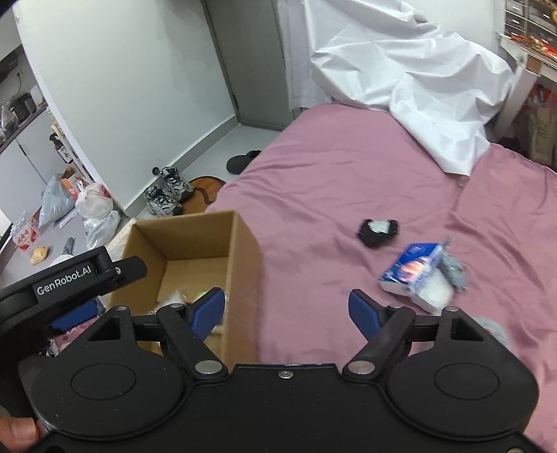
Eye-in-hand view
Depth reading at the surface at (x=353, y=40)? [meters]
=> Maybe 0.546m.
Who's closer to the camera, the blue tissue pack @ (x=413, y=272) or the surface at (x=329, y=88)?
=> It looks like the blue tissue pack @ (x=413, y=272) is nearer.
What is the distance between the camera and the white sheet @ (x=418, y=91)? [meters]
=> Approximately 0.505m.
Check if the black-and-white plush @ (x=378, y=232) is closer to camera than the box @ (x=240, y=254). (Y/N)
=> N
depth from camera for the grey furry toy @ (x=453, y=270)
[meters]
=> About 0.234m from the camera.
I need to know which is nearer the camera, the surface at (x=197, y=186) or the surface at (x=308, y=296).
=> The surface at (x=308, y=296), I think.
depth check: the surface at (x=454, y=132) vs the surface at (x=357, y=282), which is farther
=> the surface at (x=454, y=132)
